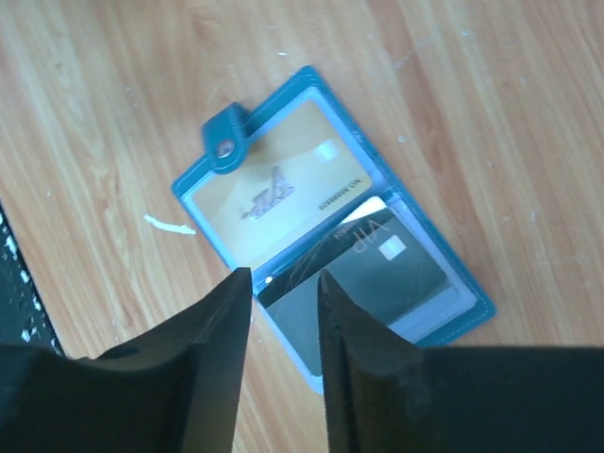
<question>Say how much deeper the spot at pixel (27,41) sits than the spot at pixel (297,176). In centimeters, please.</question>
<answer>3.3 cm</answer>
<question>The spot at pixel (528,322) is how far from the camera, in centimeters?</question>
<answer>20.6 cm</answer>
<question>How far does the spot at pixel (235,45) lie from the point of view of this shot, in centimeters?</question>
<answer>21.6 cm</answer>
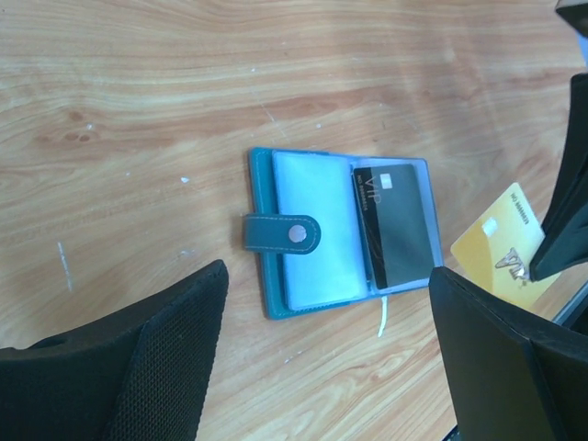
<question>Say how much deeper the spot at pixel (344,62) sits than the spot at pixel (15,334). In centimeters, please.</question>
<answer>12.6 cm</answer>
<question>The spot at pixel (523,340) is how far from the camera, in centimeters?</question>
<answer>7.6 cm</answer>
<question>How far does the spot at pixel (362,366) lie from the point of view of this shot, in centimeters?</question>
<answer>26.3 cm</answer>
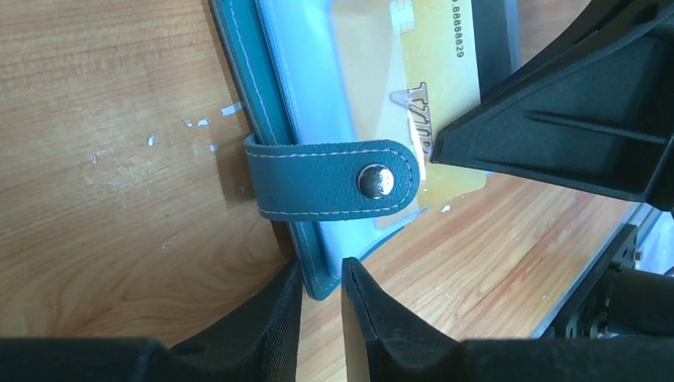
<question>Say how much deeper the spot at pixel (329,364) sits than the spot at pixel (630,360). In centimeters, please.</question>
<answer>13.7 cm</answer>
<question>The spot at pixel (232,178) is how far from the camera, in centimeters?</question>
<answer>13.1 cm</answer>
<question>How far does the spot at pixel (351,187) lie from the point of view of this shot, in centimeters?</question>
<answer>12.0 cm</answer>
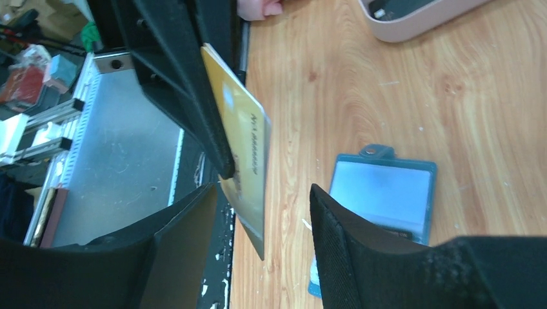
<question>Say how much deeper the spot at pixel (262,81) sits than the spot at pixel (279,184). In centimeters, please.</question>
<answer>7.8 cm</answer>
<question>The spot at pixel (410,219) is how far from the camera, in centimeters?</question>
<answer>26.4 cm</answer>
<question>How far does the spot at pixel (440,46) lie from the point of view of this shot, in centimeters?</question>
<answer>31.9 cm</answer>
